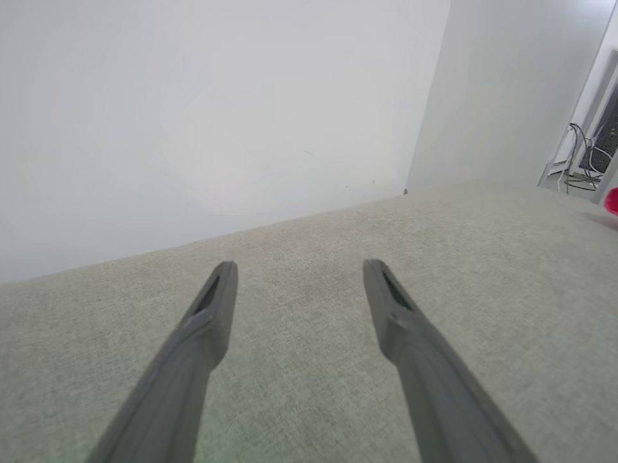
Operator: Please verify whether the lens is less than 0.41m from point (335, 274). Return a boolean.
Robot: true
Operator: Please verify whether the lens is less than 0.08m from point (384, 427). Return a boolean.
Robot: false
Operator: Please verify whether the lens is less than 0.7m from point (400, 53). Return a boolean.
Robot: true
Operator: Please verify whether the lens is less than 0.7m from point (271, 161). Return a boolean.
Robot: true
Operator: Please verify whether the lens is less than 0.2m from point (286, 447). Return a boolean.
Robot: true
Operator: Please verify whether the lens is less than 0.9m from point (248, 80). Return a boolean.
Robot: true
